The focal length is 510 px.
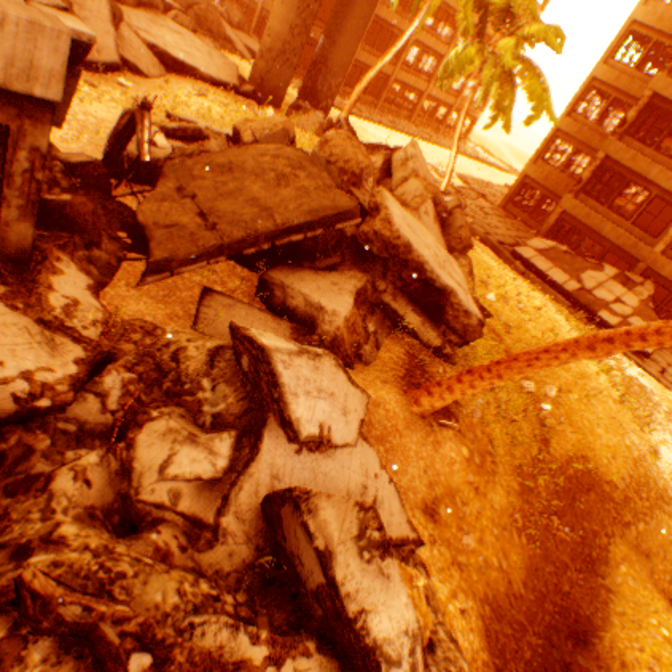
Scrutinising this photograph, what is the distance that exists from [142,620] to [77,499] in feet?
5.99

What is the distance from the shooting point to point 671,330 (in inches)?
265

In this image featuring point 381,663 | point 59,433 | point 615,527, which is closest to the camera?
point 381,663

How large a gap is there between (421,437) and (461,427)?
1.38m

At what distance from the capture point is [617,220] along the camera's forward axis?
84.0 feet

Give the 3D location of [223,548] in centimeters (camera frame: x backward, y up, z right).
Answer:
(-472, -203, -108)

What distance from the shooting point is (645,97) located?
79.9 ft

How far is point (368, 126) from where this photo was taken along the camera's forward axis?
34354 mm

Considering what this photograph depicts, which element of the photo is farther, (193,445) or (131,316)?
(131,316)

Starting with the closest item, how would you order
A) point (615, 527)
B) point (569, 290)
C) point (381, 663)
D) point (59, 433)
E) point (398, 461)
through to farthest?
point (381, 663) < point (59, 433) < point (398, 461) < point (615, 527) < point (569, 290)

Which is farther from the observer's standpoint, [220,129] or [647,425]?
[647,425]

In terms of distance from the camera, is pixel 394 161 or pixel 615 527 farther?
pixel 394 161

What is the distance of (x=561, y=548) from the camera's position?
11.5 metres

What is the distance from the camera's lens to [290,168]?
30.3 feet

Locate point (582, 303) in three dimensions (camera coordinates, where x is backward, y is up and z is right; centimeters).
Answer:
(-2276, 137, 1070)

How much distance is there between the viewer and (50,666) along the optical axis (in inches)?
117

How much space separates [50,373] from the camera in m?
4.93

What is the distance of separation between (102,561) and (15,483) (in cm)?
142

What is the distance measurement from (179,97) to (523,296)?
13.2 metres

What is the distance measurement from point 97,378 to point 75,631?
2836mm

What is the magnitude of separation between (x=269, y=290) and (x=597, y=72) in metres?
30.1

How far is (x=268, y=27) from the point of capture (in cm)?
2084

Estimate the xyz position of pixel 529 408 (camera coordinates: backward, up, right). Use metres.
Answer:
(-12.29, -1.76, 4.60)
